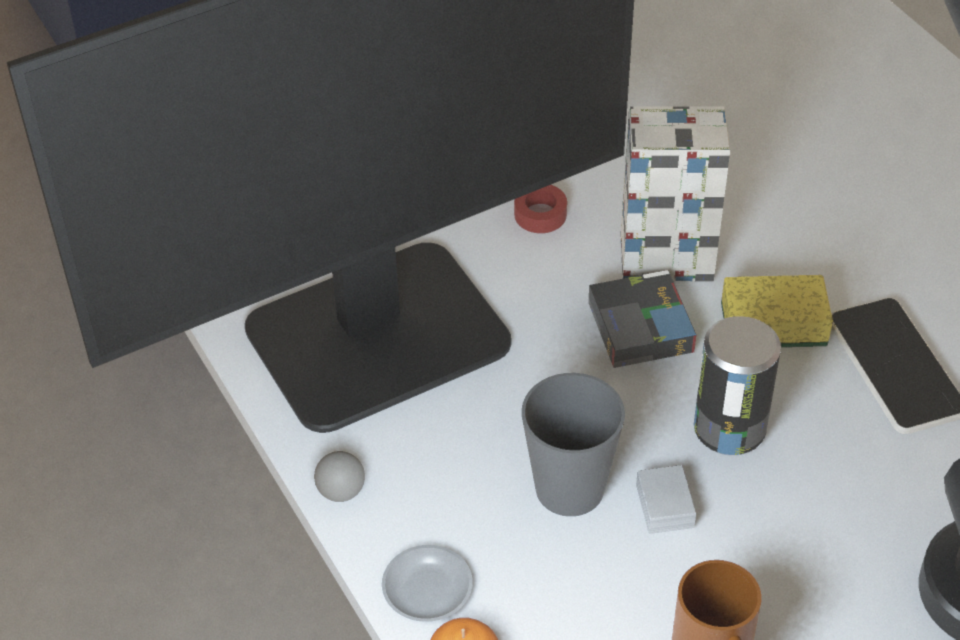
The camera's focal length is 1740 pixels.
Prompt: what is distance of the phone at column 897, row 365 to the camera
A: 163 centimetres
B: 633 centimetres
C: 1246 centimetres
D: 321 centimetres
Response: A

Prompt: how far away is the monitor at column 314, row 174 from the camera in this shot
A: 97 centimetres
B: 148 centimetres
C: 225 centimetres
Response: B

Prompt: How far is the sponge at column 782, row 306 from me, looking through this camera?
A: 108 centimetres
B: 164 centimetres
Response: B

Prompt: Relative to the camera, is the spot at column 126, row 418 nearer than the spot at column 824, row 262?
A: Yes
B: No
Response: B

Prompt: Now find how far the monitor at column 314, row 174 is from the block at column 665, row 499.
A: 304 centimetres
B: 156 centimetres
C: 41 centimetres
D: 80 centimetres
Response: C

